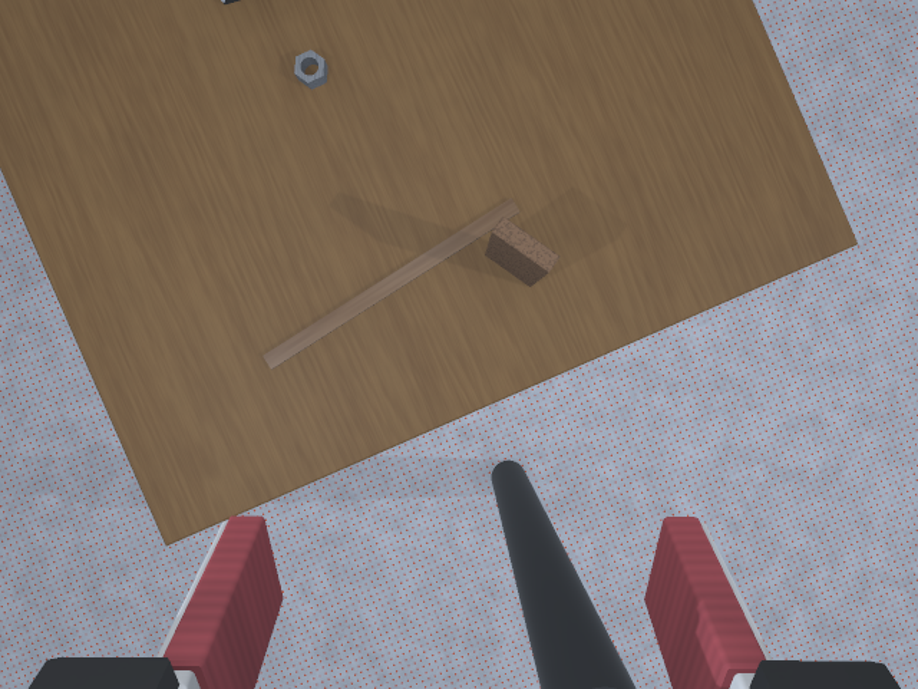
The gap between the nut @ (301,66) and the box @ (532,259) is 8.3in.
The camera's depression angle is 90 deg.
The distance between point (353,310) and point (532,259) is 7.3in.
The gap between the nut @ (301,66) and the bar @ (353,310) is 7.1in.
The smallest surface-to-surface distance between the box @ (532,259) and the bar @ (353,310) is 0.4in.
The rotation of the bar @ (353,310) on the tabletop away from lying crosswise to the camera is 32 deg.
